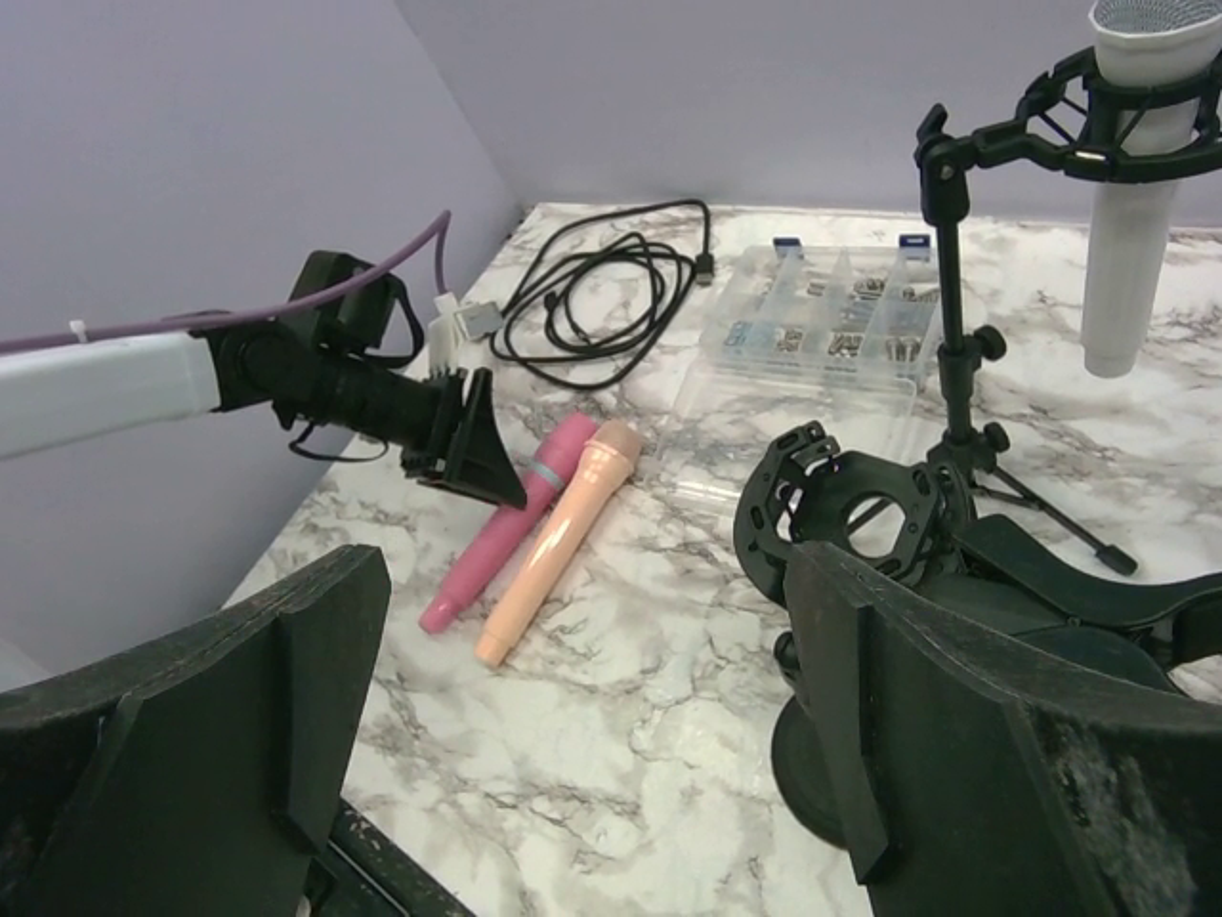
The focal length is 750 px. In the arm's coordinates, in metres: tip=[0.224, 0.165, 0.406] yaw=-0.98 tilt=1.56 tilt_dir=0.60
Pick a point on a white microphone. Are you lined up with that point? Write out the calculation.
White microphone: at (1152, 42)
Going straight down, the gripper lands at: (867, 894)
Error right in the image ~ 0.197 m
Error up in the image ~ 0.217 m
Image right, in the arm's axes = (cos(yaw), sin(yaw)) = (cos(-0.98), sin(-0.98)) = (0.557, -0.830)
Image up, in the arm's axes = (-sin(yaw), cos(yaw)) = (0.830, 0.557)
Move = error right * image right + error up * image up = 0.197 * (0.557, -0.830) + 0.217 * (0.830, 0.557) = (0.290, -0.043) m
Goal = tip + move = (0.224, 0.165) + (0.290, -0.043) = (0.514, 0.122) m
Distance to move = sqrt(0.290**2 + (-0.043)**2) = 0.293 m
Lined up (within 0.02 m)? 0.293 >= 0.02, so no
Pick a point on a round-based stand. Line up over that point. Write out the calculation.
Round-based stand: at (799, 768)
Going straight down, the gripper lands at: (867, 894)
Error right in the image ~ -0.024 m
Error up in the image ~ 0.069 m
Image right, in the arm's axes = (cos(yaw), sin(yaw)) = (cos(-0.98), sin(-0.98)) = (0.557, -0.830)
Image up, in the arm's axes = (-sin(yaw), cos(yaw)) = (0.830, 0.557)
Move = error right * image right + error up * image up = -0.024 * (0.557, -0.830) + 0.069 * (0.830, 0.557) = (0.044, 0.058) m
Goal = tip + move = (0.224, 0.165) + (0.044, 0.058) = (0.268, 0.223) m
Distance to move = sqrt(0.044**2 + 0.058**2) = 0.073 m
Lined up before the move (within 0.02 m)? 0.073 >= 0.02, so no
